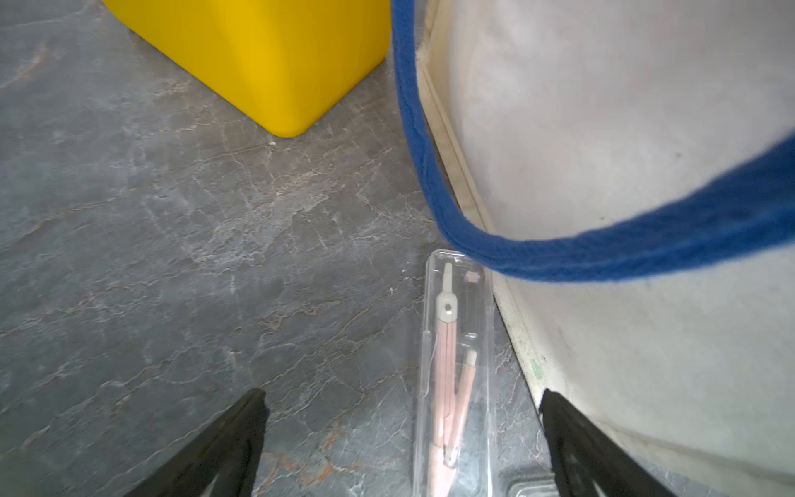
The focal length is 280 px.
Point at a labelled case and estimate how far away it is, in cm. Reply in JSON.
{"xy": [456, 432], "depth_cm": 16.0}
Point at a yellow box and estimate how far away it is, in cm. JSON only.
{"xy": [283, 56], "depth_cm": 16.4}
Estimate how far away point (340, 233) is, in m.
0.20
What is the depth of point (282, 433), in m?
0.16
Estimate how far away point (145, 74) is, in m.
0.22
